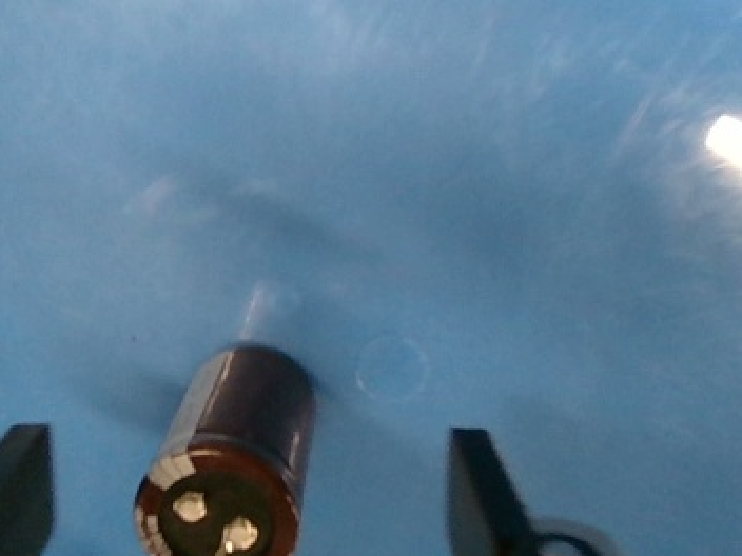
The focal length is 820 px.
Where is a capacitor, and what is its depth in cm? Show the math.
Location: (220, 493)
Edge pixels: (156, 457), (304, 478)
Apparent size = sqrt((304 - 156)^2 + (478 - 457)^2) = 149 px
Actual size ≈ 2.8 cm
Distance = focal length * actual size / apparent size = 820 * 2.8 / 149 = 15.4 cm
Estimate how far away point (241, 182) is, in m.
0.18
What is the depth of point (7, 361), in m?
0.20
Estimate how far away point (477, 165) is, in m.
0.18
